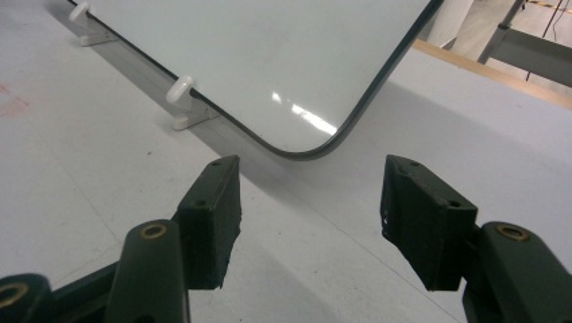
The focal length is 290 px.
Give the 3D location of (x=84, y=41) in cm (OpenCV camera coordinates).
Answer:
(-19.8, -11.8, 28.6)

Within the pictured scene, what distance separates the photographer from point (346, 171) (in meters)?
0.205

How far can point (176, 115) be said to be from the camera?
0.230 meters

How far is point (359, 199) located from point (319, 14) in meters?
0.119

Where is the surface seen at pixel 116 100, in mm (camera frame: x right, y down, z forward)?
(-136, -49, 235)

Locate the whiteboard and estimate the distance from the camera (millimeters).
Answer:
(270, 61), 184 millimeters

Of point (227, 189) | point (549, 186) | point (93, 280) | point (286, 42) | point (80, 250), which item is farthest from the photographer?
point (549, 186)

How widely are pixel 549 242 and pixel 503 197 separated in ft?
0.119

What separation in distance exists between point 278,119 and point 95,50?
0.233 m

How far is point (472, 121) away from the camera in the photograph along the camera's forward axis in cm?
26.7

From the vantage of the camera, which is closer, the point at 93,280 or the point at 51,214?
the point at 93,280

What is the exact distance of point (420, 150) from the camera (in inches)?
9.06

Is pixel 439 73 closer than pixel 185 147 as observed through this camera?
No

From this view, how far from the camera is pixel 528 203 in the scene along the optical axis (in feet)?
0.661

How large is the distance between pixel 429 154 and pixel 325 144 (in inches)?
4.47

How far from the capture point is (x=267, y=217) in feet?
0.565

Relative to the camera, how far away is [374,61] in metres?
0.159

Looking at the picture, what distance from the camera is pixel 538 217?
0.637 feet
